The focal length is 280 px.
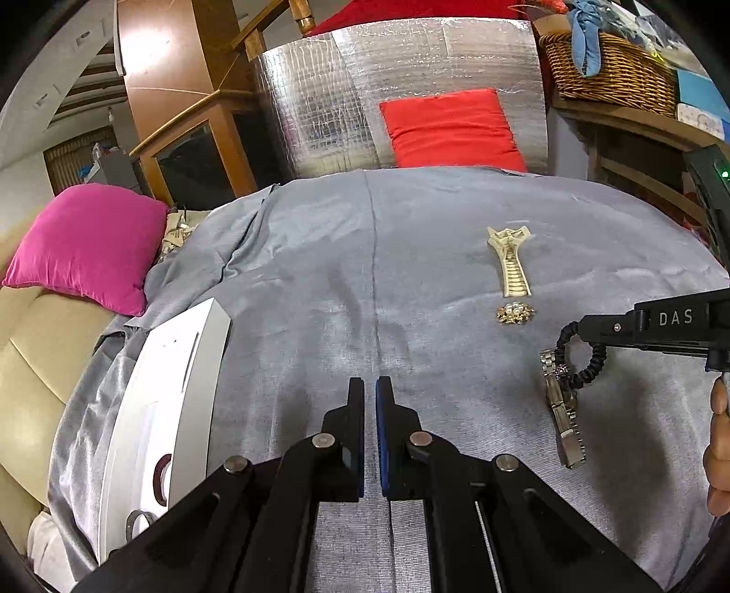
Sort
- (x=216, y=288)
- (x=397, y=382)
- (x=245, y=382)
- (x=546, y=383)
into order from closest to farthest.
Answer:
(x=546, y=383), (x=397, y=382), (x=245, y=382), (x=216, y=288)

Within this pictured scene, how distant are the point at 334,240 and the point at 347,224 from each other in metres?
0.050

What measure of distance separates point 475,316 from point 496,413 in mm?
111

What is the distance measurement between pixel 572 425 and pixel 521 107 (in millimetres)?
1039

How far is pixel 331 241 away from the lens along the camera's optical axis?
1.628ft

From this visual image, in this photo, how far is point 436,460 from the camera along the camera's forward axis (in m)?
0.069

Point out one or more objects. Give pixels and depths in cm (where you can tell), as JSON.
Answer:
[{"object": "pink cushion", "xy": [91, 247]}, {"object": "white organizer box", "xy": [174, 388], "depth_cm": 27.0}, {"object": "gold pearl brooch", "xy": [516, 314], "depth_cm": 24.1}, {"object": "beige sofa", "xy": [28, 365]}, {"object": "black corded bracelet", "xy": [582, 361]}, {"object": "red cushion", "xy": [452, 128], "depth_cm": 68.2}]

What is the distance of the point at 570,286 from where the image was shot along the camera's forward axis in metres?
0.251

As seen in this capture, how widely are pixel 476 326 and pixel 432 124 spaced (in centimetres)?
74.6

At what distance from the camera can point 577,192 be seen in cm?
43.4

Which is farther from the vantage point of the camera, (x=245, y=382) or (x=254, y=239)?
(x=254, y=239)

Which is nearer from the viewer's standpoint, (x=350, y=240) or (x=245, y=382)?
(x=245, y=382)

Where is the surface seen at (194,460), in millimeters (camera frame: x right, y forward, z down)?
(-143, 180, 124)

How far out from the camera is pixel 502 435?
6.58 inches

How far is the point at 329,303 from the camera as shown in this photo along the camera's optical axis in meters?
0.317

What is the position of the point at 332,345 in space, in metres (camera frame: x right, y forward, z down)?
(-0.031, 0.272, 0.032)

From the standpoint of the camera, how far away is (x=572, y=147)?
2.435 feet

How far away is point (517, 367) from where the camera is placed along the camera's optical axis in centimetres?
20.6
